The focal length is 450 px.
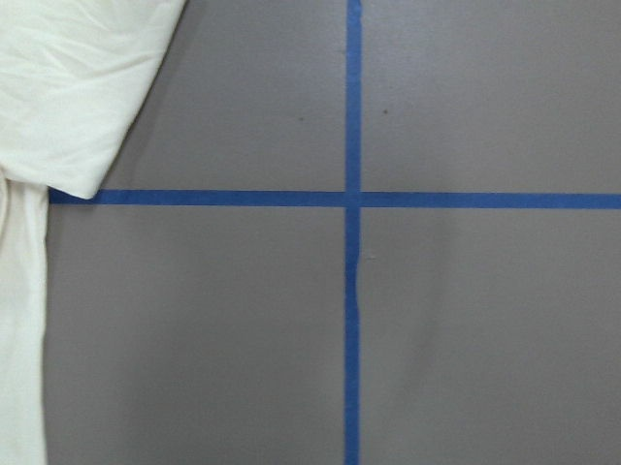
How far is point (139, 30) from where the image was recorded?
28.7 centimetres

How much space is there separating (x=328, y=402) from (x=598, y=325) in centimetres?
17.9

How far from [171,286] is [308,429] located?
12.7 cm

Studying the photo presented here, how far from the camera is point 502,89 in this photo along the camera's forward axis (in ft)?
0.953

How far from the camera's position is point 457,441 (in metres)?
0.284

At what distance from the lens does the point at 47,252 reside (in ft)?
0.951

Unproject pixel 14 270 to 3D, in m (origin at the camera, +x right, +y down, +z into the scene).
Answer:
(-0.191, 0.025, 0.286)

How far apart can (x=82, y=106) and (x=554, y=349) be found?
338mm

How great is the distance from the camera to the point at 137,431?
28.7 centimetres

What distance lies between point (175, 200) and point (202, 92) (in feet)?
0.237

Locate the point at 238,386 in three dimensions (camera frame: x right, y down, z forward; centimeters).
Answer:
(-4.7, 9.9, 28.7)

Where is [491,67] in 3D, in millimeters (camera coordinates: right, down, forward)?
(117, -107, 291)

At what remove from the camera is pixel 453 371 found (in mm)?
286

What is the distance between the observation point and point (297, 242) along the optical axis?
28.9cm

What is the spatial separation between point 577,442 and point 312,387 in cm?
17.2

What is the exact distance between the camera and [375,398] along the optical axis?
286 millimetres

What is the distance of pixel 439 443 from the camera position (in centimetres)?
28.5

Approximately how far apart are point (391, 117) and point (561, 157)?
4.42 inches
